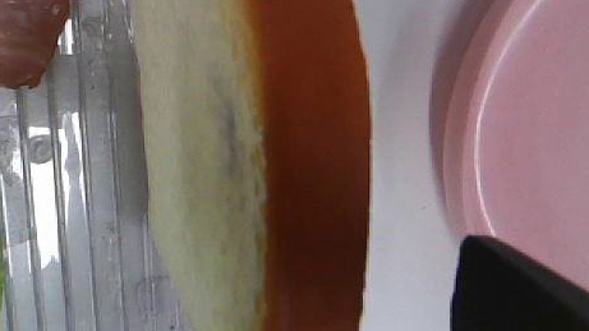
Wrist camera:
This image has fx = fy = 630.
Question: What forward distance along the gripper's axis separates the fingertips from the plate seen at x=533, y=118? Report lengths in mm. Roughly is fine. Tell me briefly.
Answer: Still 137 mm.

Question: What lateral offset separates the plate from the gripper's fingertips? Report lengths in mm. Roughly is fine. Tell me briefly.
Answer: From here, 134 mm right.

